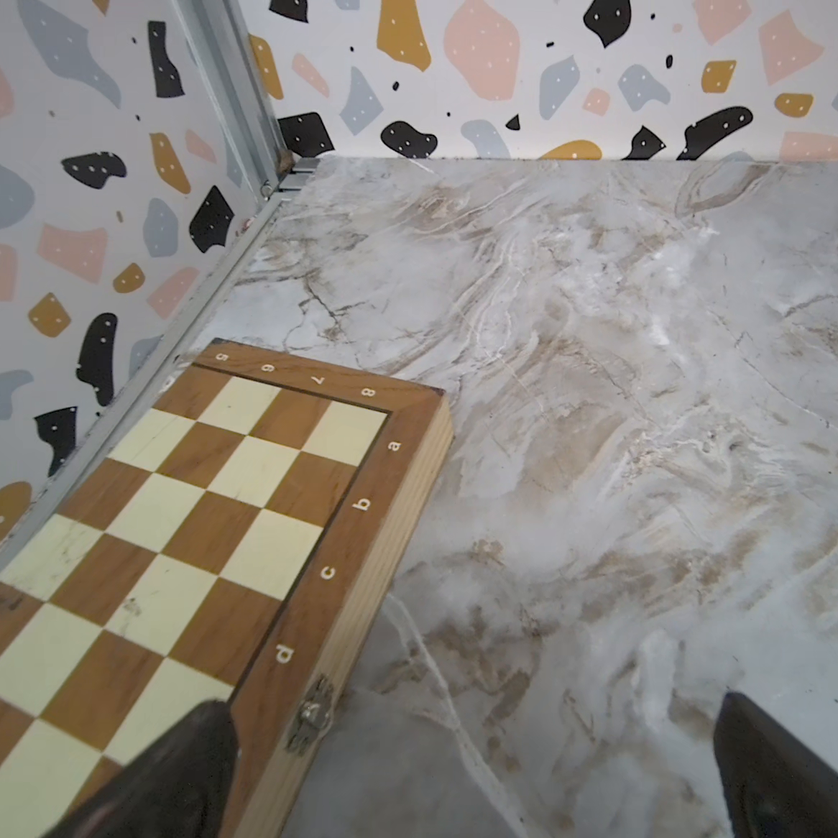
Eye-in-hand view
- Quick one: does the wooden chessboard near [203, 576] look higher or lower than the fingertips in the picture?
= higher
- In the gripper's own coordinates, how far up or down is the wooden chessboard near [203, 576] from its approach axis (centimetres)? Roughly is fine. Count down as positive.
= 2
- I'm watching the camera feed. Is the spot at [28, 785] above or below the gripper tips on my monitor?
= below
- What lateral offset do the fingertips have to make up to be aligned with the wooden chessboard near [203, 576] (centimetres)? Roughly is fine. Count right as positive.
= -9
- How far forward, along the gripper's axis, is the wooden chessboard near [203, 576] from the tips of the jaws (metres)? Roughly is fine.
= 0.06
